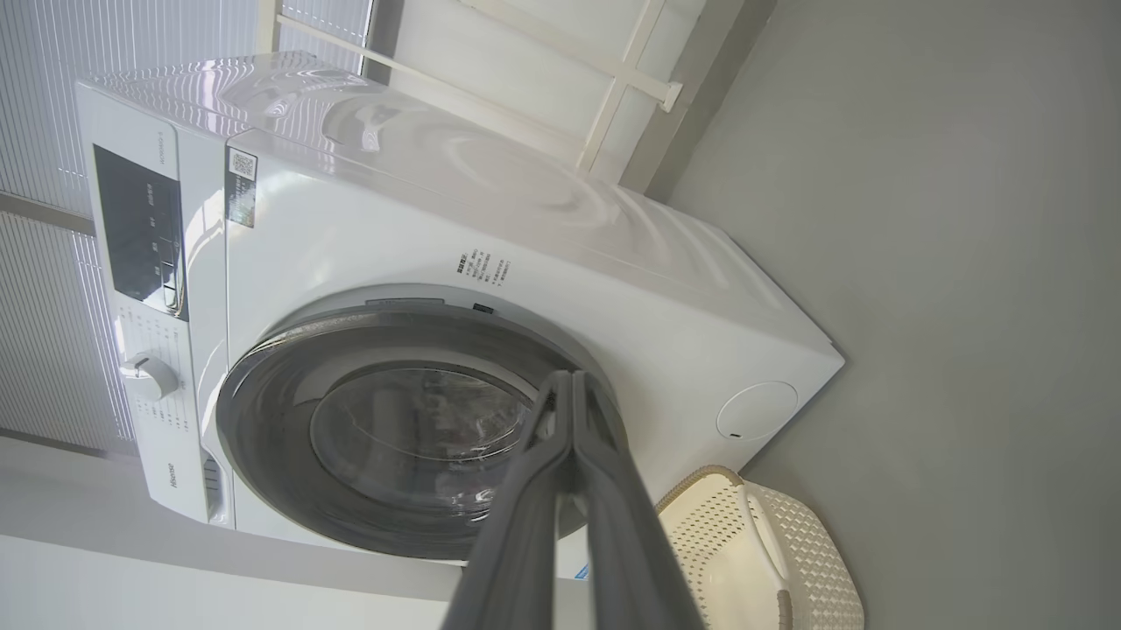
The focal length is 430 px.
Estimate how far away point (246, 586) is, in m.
1.36
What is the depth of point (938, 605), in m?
0.35
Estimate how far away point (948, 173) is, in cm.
44.7
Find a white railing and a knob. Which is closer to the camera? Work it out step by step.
White railing: at (620, 68), depth ≈ 97.9 cm
Knob: at (150, 377), depth ≈ 44.3 cm
Compare the depths: 44.3 < 97.9
Closer: knob
